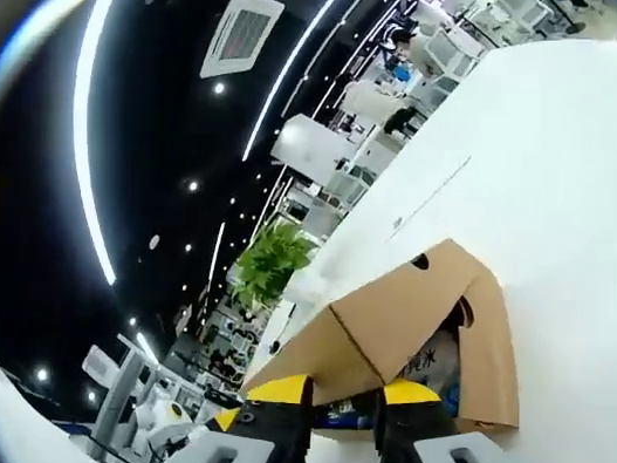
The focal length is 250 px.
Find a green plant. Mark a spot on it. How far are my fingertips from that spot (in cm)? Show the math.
Where the fingertips would meet: at (354, 368), depth ~ 12.8 cm
Green plant: at (279, 251), depth ~ 84.8 cm
Ahead = object depth - fingertip depth = 84.8 - 12.8 = 72.0 cm
Right of the fingertips ~ -20.2 cm
Down from the fingertips ~ -11.2 cm
Straight-line distance = sqrt(ahead**2 + right**2 + down**2) = sqrt(72.0**2 + (-20.2)**2 + (-11.2)**2) = 75.6 cm
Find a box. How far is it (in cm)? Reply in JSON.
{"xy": [362, 339], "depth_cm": 9.9}
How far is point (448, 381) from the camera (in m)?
0.16
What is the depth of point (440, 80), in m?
1.79
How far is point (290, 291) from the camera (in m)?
0.88
